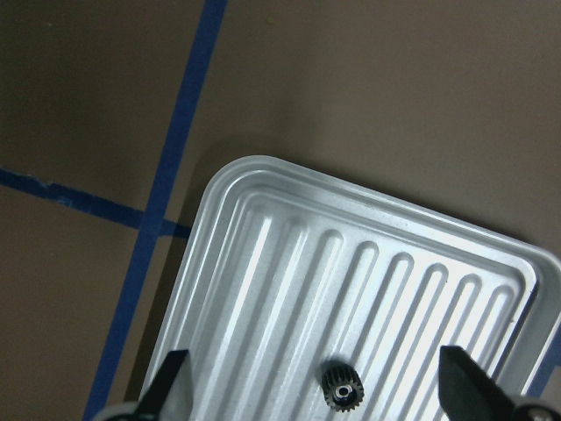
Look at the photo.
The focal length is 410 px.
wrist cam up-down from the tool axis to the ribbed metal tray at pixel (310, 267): Up: 2.2 centimetres
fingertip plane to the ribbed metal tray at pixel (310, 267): 5.6 centimetres
